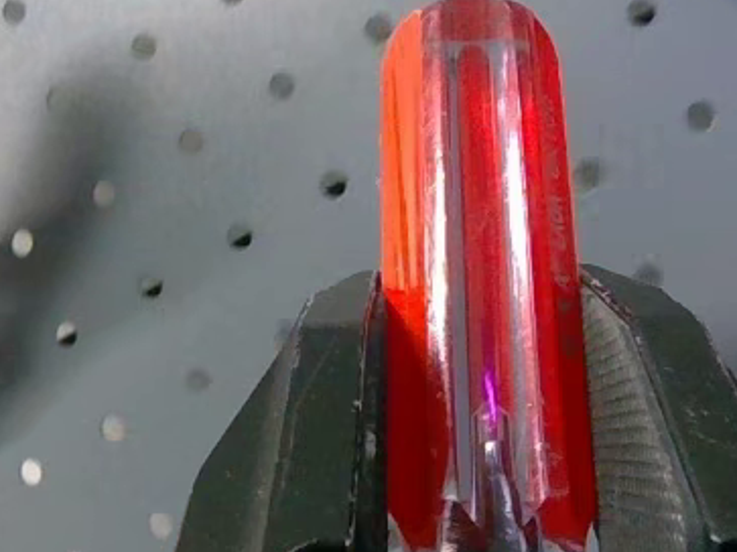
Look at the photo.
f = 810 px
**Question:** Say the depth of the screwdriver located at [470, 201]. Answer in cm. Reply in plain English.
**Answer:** Measured from the camera, the screwdriver located at [470, 201] is 9.6 cm away.

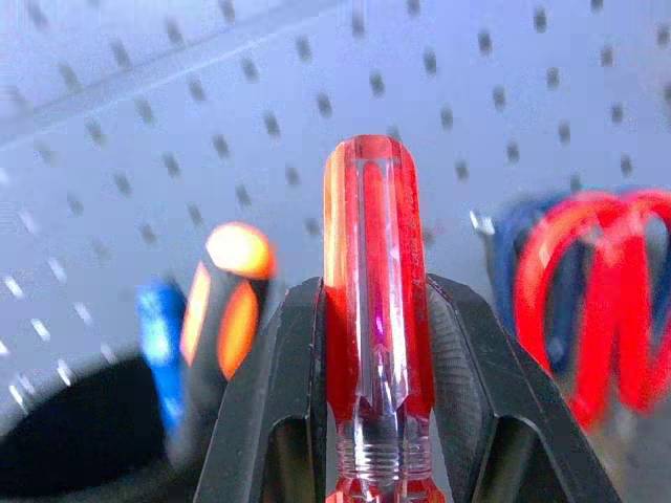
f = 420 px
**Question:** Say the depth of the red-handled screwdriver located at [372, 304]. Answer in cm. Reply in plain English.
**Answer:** Measured from the camera, the red-handled screwdriver located at [372, 304] is 8.7 cm away.

